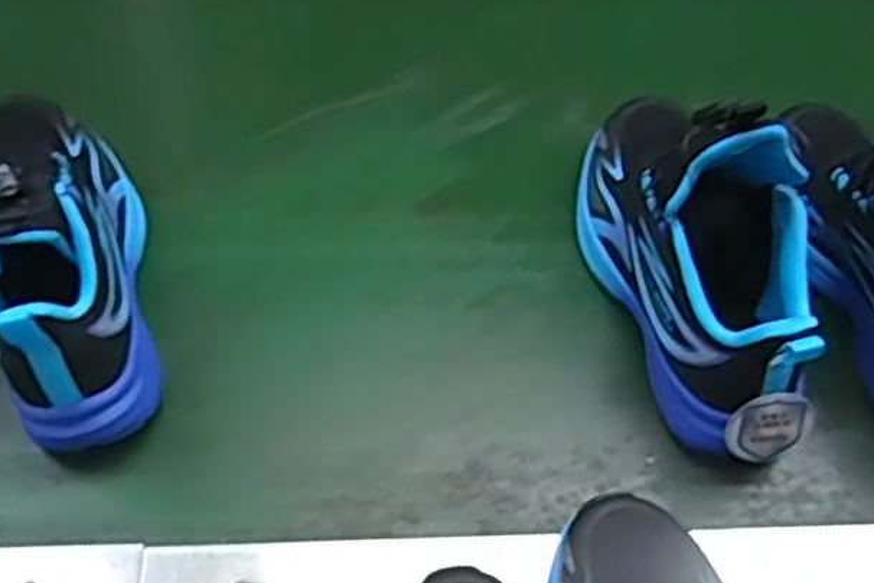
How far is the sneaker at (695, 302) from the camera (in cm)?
58.7
